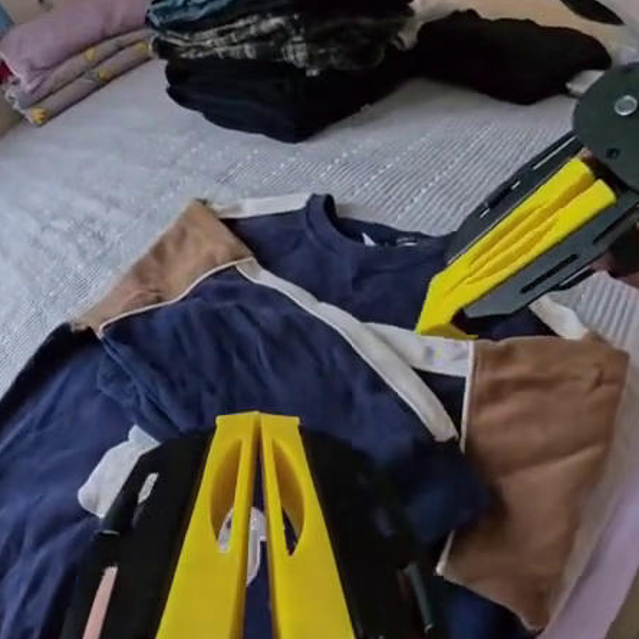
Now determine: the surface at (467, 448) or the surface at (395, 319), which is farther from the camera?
the surface at (395, 319)

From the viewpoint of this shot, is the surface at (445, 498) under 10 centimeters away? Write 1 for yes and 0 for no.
0

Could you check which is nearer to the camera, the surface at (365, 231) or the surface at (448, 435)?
the surface at (448, 435)

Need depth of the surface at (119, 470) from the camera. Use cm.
~28.2 centimeters

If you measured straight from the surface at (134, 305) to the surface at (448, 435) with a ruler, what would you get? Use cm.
~33.2 centimeters

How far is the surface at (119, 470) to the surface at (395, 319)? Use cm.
~26.1 centimeters

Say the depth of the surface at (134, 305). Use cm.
~40.3 centimeters

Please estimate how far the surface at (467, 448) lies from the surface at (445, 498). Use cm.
~4.3 centimeters

